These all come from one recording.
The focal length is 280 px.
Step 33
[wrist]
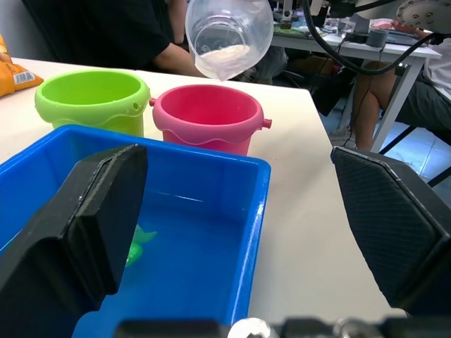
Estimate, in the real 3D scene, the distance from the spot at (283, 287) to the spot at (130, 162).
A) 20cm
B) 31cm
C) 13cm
A
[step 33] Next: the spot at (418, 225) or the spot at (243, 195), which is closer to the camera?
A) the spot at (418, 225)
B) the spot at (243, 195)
A
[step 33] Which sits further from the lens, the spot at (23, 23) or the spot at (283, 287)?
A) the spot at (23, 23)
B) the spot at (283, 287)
A
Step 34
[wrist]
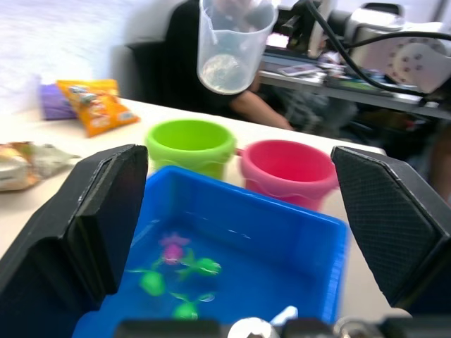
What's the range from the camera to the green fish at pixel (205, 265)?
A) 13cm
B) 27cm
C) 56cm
B
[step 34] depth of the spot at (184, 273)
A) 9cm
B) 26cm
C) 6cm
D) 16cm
B
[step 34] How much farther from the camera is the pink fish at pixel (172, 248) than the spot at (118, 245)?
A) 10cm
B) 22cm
B
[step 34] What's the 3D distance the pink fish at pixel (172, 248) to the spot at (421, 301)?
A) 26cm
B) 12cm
A
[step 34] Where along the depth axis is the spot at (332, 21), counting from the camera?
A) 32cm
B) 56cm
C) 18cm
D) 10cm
A
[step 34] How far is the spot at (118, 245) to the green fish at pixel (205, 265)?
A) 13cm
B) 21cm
B
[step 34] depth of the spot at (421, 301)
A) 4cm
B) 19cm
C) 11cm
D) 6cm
D
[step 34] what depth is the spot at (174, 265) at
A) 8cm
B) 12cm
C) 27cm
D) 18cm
C
